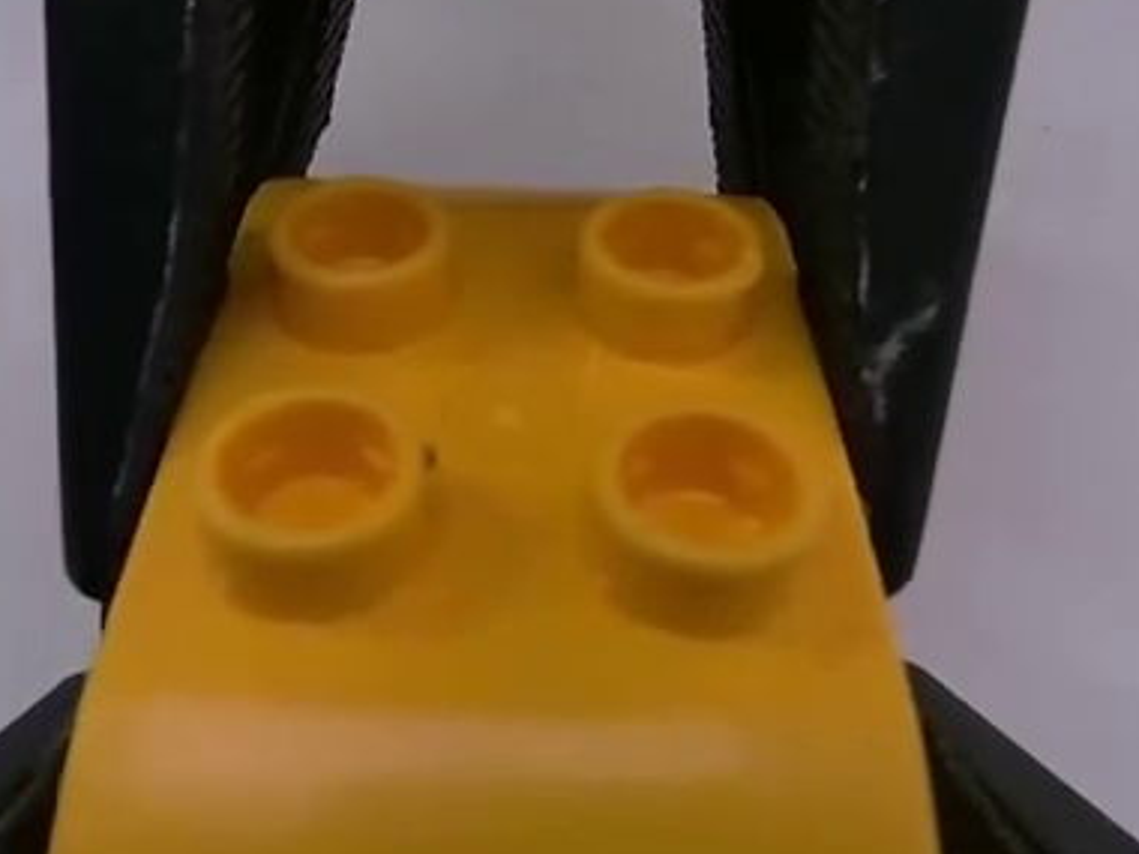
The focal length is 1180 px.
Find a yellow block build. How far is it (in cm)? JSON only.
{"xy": [499, 699], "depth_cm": 4.7}
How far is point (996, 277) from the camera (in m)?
0.16
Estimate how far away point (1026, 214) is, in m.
0.17
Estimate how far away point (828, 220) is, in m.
0.06
